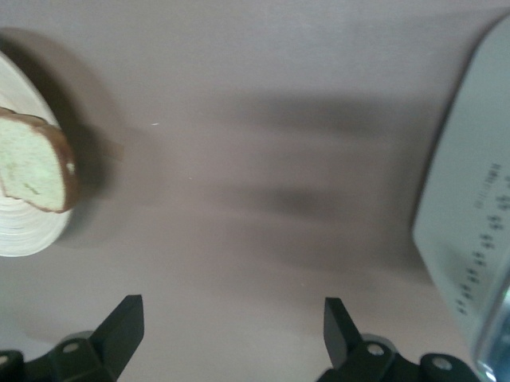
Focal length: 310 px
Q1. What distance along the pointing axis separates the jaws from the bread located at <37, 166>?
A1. Roughly 21.1cm.

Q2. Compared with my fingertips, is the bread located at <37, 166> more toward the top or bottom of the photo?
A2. Top.

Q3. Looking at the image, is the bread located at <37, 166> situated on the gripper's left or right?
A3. Left.

